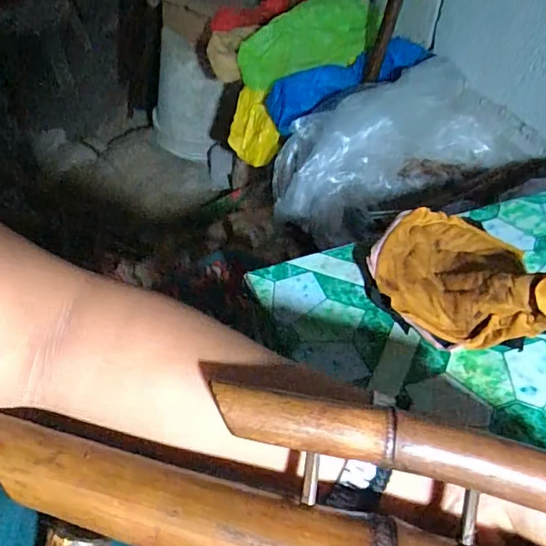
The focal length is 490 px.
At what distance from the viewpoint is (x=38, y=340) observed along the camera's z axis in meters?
0.235

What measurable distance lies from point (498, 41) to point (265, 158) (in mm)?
378

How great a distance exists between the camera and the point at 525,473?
0.204 m

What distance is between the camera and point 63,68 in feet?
6.900

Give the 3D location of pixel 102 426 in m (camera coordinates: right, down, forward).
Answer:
(-0.089, 0.079, 0.246)

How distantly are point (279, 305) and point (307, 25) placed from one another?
0.636m

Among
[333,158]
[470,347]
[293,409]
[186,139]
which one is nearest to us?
[293,409]

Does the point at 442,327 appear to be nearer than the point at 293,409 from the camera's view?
No

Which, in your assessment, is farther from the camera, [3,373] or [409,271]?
[409,271]

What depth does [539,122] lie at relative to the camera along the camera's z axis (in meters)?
0.700

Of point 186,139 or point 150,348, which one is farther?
point 186,139

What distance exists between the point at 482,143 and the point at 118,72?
1.732m

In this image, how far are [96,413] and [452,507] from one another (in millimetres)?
177

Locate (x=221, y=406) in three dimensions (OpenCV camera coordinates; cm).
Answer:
(-2.3, 5.9, 21.5)

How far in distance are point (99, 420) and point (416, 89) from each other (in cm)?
68.4

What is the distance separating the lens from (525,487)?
0.204 meters

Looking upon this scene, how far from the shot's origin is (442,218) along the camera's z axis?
0.444 meters

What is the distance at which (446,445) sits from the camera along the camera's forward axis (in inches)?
8.21

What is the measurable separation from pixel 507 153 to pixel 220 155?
745 mm

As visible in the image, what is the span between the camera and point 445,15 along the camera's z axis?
804 mm

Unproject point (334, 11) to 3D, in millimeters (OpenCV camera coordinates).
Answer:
(100, -443, 848)

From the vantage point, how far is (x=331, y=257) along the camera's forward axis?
0.437 m

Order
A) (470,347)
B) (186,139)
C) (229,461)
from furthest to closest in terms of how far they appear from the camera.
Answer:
(186,139) → (470,347) → (229,461)
